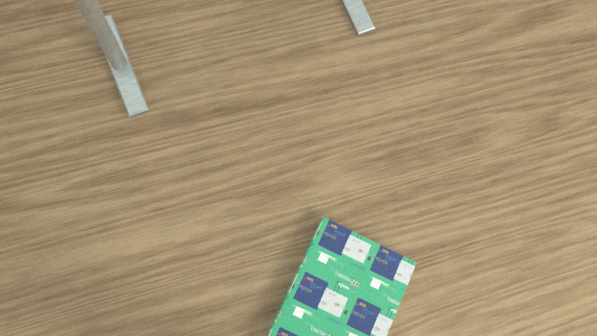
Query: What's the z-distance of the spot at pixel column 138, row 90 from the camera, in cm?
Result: 78.3
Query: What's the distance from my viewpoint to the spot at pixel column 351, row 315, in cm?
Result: 74.1
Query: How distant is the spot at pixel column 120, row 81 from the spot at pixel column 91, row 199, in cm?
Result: 17.3
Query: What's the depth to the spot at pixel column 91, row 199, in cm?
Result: 75.6
